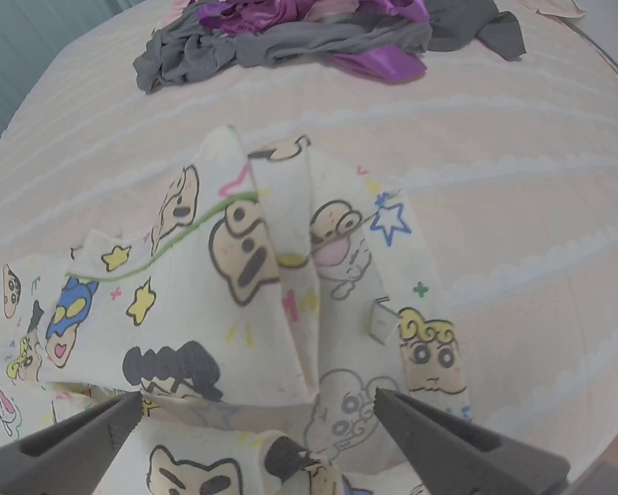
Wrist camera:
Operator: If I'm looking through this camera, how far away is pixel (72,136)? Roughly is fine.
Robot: 222mm
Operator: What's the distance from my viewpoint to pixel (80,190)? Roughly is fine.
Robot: 176mm
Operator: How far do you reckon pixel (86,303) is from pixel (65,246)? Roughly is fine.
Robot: 100mm
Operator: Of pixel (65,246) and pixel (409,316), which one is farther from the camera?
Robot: Pixel (65,246)
